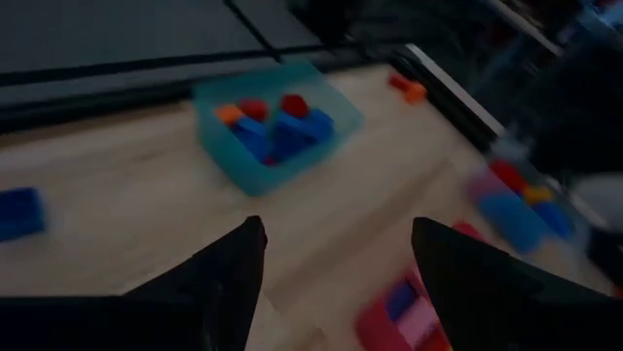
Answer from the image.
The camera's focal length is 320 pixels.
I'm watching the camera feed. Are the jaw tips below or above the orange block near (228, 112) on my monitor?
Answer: below
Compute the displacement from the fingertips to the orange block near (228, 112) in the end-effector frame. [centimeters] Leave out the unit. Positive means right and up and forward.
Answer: (-11.1, +0.2, +27.6)
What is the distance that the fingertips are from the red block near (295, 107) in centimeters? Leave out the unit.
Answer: 34.8
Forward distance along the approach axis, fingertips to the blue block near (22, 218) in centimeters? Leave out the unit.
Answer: 11.5
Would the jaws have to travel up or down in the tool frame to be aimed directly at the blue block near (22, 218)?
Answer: down
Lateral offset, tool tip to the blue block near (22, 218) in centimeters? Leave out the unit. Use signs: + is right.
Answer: -23.2
